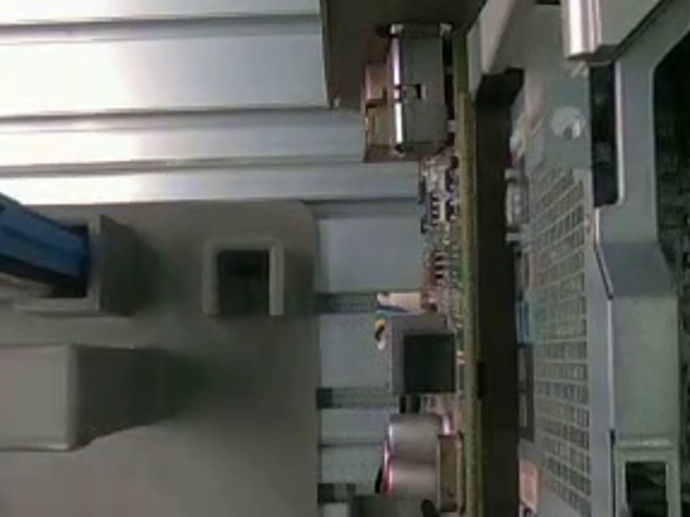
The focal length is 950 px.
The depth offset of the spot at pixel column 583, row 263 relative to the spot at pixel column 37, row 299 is -104mm.
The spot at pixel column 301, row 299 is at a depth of 395mm.
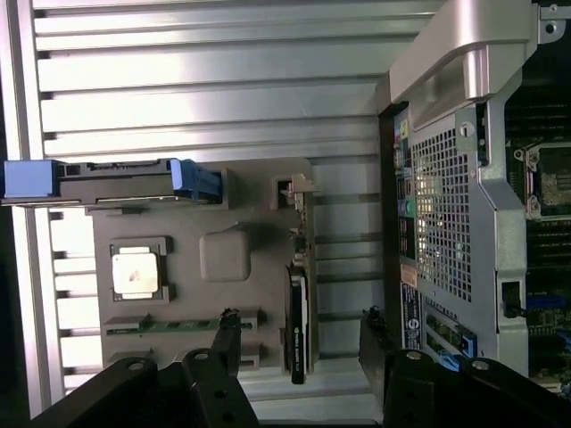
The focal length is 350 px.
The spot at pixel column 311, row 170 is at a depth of 352mm.
